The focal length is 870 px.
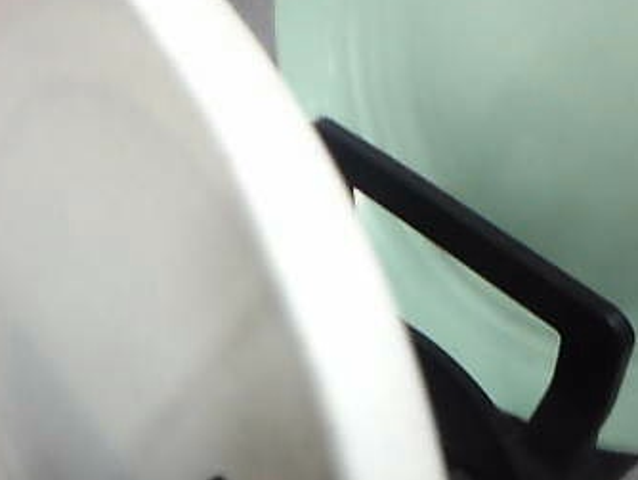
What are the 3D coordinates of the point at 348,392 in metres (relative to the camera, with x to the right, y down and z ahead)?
(0.003, 0.014, 0.081)

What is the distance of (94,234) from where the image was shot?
16.3cm

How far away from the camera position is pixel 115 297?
0.163 metres

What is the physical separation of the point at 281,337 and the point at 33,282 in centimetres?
8.0

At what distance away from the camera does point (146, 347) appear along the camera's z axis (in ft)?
0.520

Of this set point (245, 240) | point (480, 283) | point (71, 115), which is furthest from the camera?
point (480, 283)

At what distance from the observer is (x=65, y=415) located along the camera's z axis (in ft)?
0.617

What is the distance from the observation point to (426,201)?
22.3cm

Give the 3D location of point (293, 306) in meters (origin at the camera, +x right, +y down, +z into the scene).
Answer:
(-0.002, 0.006, 0.080)

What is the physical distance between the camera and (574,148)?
23.7 cm

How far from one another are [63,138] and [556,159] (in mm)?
138

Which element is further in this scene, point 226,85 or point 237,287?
point 237,287

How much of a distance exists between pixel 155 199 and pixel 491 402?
12.9 cm

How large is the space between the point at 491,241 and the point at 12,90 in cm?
11.2

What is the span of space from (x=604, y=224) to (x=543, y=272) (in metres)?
0.040

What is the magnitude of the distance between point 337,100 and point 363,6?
1.13 inches

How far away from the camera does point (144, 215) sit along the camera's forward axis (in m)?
0.151

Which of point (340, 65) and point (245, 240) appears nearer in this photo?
point (245, 240)

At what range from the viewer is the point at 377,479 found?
81mm

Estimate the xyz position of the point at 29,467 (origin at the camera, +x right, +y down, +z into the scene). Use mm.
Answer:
(-69, 55, 207)

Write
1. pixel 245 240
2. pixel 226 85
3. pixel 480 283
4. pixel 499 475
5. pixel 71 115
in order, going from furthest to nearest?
pixel 480 283
pixel 499 475
pixel 71 115
pixel 245 240
pixel 226 85

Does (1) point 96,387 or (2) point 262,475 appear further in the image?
(1) point 96,387

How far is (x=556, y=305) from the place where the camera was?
0.664 feet
